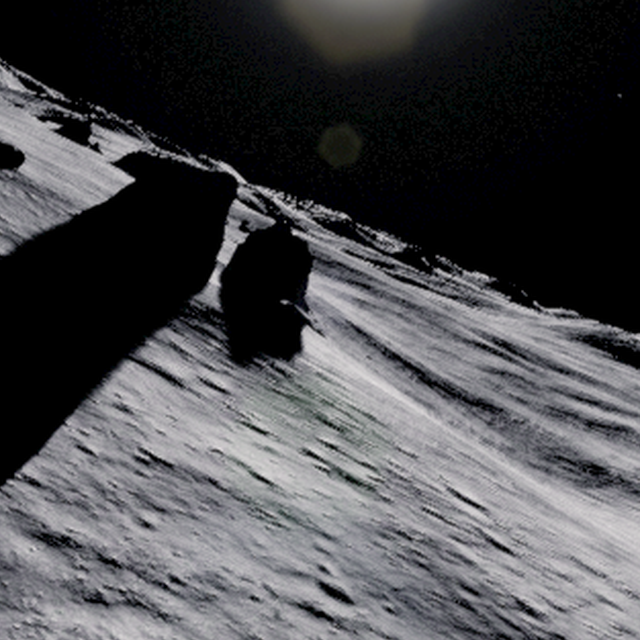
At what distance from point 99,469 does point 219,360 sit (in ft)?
37.4

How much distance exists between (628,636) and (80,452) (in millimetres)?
15689

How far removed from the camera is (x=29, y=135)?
68.3 metres

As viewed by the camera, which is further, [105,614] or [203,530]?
[203,530]

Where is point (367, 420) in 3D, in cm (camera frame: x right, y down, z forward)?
(197, 390, 2804)

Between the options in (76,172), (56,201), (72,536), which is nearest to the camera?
(72,536)

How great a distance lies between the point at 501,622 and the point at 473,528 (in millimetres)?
5028

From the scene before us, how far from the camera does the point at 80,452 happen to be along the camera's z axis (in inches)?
577

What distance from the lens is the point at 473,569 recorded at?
18556 millimetres

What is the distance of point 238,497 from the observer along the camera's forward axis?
632 inches

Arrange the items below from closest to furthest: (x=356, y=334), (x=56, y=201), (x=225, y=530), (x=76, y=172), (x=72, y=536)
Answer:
(x=72, y=536) → (x=225, y=530) → (x=56, y=201) → (x=76, y=172) → (x=356, y=334)

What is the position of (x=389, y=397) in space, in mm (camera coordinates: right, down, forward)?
(4069, 4194, 39093)

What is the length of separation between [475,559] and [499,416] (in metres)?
65.3

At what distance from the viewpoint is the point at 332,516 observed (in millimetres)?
17467

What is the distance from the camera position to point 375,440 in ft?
83.4

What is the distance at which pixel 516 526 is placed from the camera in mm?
24439

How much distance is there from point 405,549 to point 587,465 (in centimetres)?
6768

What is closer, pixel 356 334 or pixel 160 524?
pixel 160 524

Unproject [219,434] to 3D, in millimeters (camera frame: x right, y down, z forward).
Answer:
(-2748, 2997, 18930)

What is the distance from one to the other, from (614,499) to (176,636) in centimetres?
6682

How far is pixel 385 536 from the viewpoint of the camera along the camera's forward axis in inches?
701

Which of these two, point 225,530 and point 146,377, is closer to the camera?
point 225,530

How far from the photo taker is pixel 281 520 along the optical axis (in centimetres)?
1604
